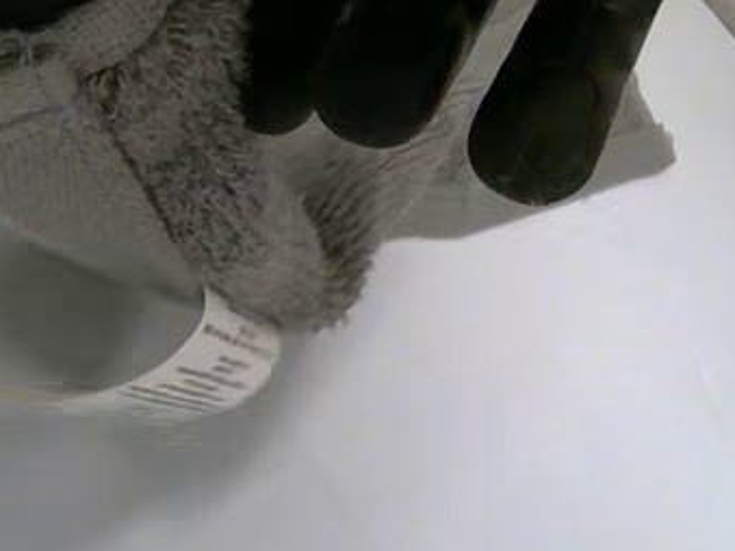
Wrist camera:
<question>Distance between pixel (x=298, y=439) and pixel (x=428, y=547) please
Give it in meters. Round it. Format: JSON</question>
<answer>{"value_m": 0.04}</answer>
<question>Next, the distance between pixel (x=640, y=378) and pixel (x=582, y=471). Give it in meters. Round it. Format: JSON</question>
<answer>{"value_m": 0.06}</answer>
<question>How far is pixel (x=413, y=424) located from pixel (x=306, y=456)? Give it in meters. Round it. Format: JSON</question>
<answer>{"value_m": 0.04}</answer>
